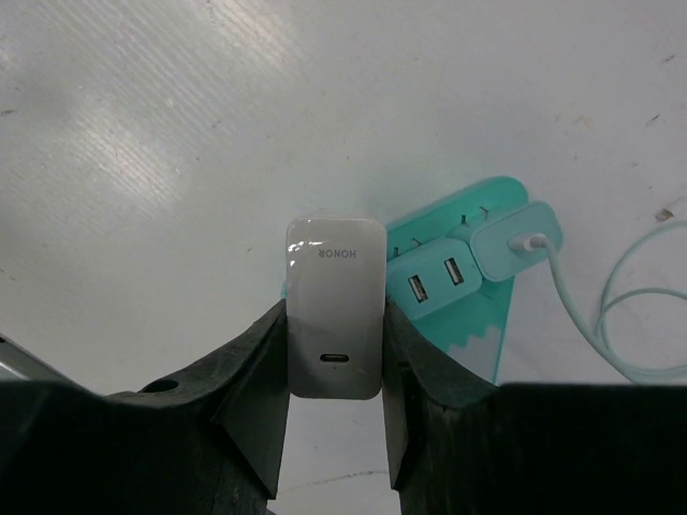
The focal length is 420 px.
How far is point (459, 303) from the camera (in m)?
0.238
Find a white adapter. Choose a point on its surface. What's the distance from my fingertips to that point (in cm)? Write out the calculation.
Where the fingertips would meet: at (336, 307), depth ≈ 14.9 cm
White adapter: at (335, 254), depth ≈ 12.0 cm
Forward = object depth − fingertip depth = 12.0 − 14.9 = -2.9 cm
Right of the fingertips ≈ 0.1 cm
Down from the fingertips ≈ -1.9 cm
Distance = √(forward² + right² + down²) = √((-2.9)² + 0.1² + (-1.9)²) = 3.5 cm
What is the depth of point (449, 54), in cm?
24.4
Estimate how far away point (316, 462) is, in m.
0.297
